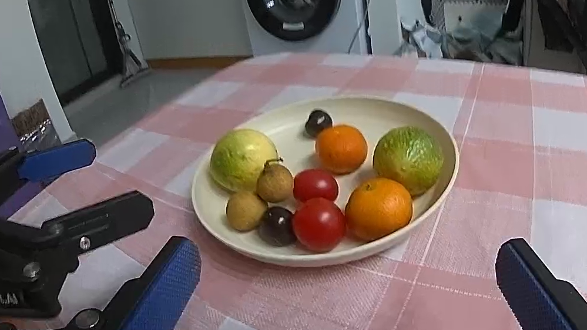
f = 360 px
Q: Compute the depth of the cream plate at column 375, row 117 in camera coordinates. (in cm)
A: 32.8
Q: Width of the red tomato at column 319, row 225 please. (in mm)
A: 30
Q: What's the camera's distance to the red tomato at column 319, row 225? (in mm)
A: 202
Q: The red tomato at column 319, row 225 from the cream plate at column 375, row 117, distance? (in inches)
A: 5.9
